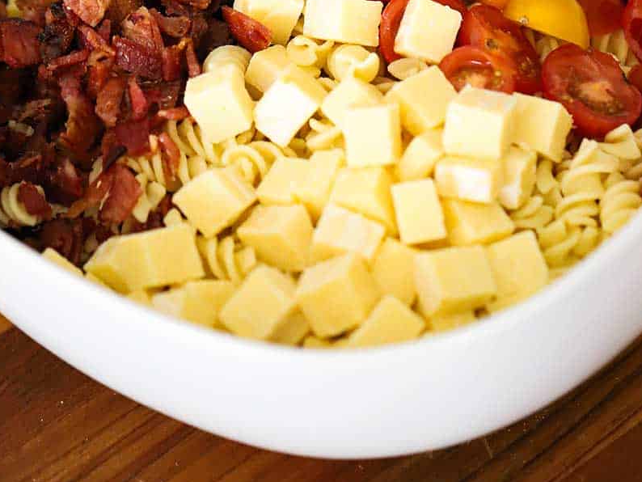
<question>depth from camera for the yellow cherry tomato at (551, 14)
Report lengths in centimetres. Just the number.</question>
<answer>43.4</answer>
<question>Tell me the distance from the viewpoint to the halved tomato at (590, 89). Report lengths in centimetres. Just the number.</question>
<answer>42.0</answer>
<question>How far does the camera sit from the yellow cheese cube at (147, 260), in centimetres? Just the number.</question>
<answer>38.5</answer>
